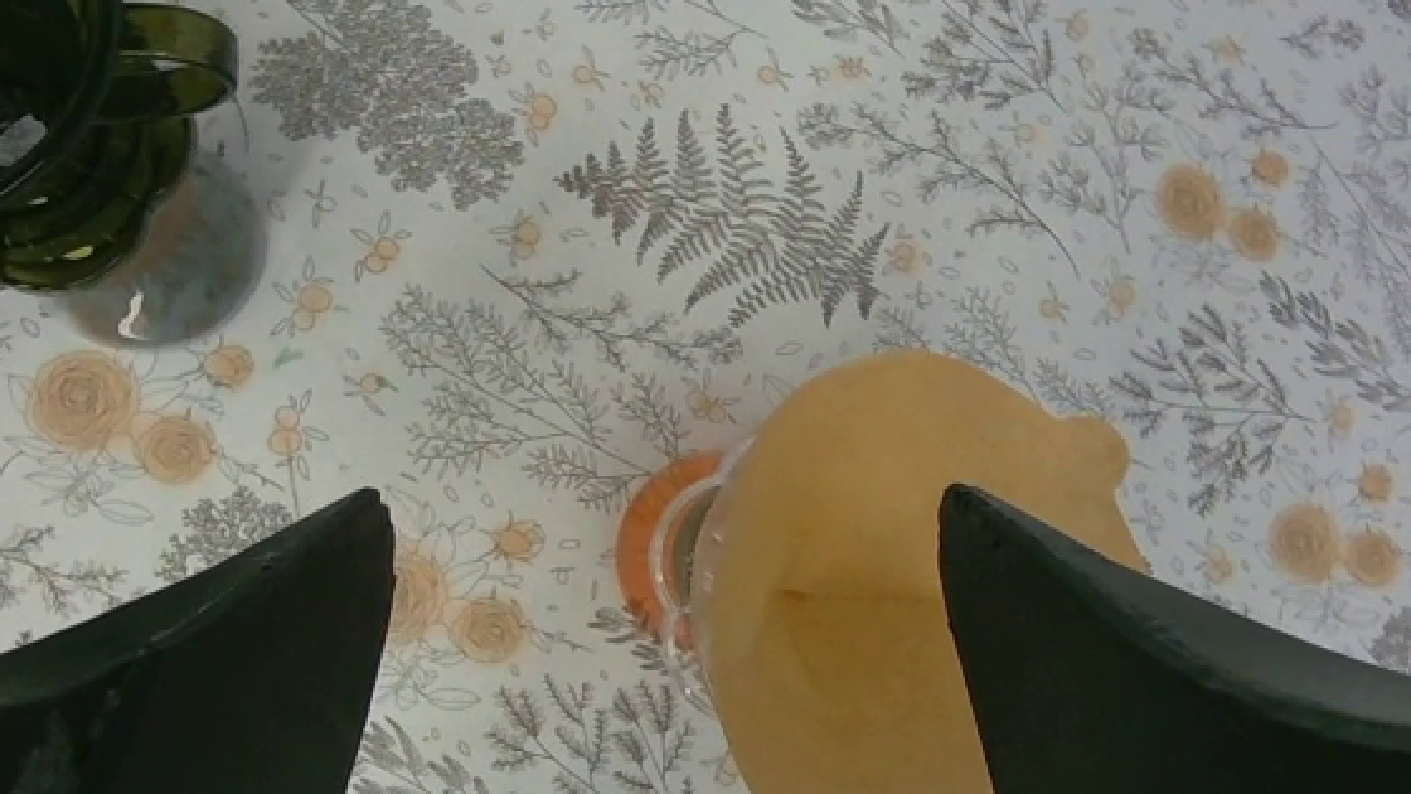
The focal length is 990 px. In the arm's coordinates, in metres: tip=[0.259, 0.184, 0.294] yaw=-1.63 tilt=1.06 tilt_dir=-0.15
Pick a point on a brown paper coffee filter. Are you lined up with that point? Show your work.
Brown paper coffee filter: pixel (832, 666)
Spot straight below the gripper: (559, 552)
Offset right in the image ≈ 0.065 m
Offset up in the image ≈ -0.033 m
Image right, in the arm's axes = (cos(yaw), sin(yaw)) = (cos(-1.63), sin(-1.63)) = (-0.059, -0.998)
Image up, in the arm's axes = (-sin(yaw), cos(yaw)) = (0.998, -0.059)
Move = offset right × image right + offset up × image up = 0.065 × (-0.059, -0.998) + (-0.033) × (0.998, -0.059) = (-0.037, -0.063) m
New position = tip + move = (0.259, 0.184) + (-0.037, -0.063) = (0.222, 0.121) m
Distance to move = √((-0.037)² + (-0.063)²) = 0.073 m
Lined up (within 0.02 m)? 0.073 ≥ 0.02, so no
